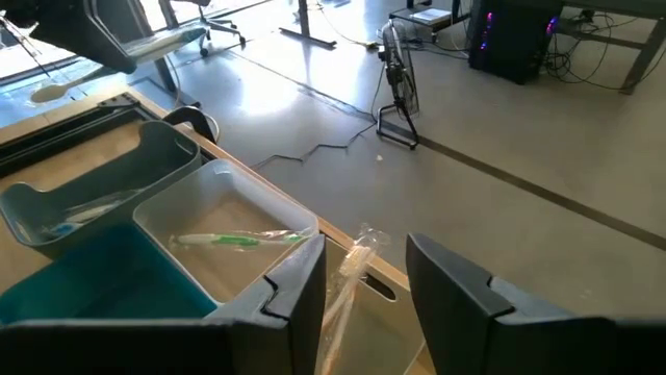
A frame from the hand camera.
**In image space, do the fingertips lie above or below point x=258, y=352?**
above

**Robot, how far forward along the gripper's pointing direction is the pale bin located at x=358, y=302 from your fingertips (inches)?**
around 5.8 in

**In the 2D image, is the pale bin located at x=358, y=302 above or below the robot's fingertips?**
below

